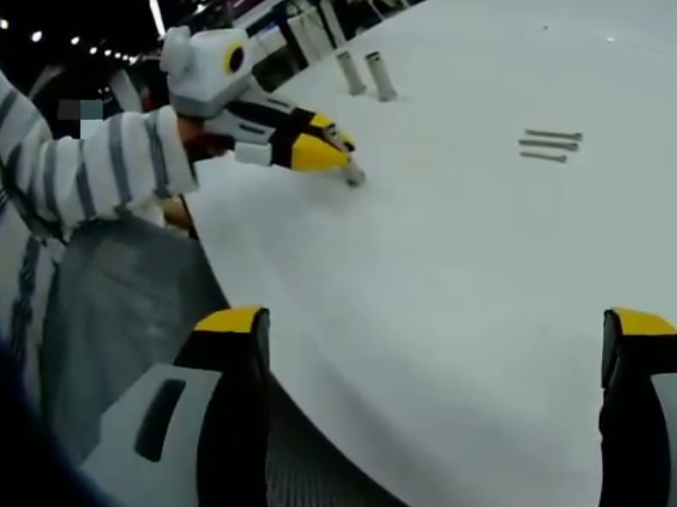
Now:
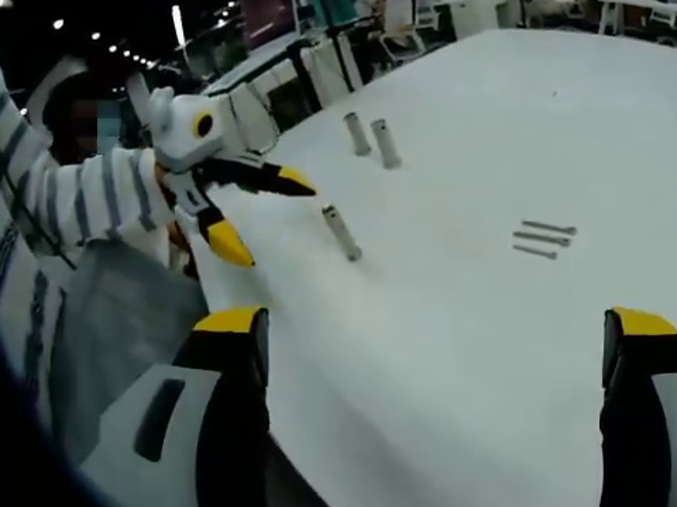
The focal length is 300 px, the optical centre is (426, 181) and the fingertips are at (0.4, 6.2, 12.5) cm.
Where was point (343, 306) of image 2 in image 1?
[349, 232]
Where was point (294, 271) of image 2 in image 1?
[296, 207]
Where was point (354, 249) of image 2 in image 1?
[357, 175]
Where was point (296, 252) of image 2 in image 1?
[299, 188]
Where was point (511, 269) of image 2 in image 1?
[519, 176]
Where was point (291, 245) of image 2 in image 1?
[293, 183]
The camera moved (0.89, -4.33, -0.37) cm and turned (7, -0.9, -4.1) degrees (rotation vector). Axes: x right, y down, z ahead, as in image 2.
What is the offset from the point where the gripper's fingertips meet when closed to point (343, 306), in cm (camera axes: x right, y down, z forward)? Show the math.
In image 1: (349, 232)
Lens distortion: too large to triangulate
Depth by eye: about 23.6 cm
Right of the camera: about -7.2 cm
Down from the camera: about 10.8 cm
From the fingertips = (right, down, depth) - fingertips = (-7.2, 10.8, 23.6) - (0.4, 6.2, 12.5) = (-7.6, 4.6, 11.1) cm
Between the fingers? no
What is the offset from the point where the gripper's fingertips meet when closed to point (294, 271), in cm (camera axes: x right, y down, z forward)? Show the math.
In image 1: (296, 207)
Lens distortion: too large to triangulate
Depth by eye: about 27.9 cm
Right of the camera: about -13.7 cm
Down from the camera: about 9.3 cm
From the fingertips = (right, down, depth) - fingertips = (-13.7, 9.3, 27.9) - (0.4, 6.2, 12.5) = (-14.1, 3.1, 15.4) cm
Between the fingers? no
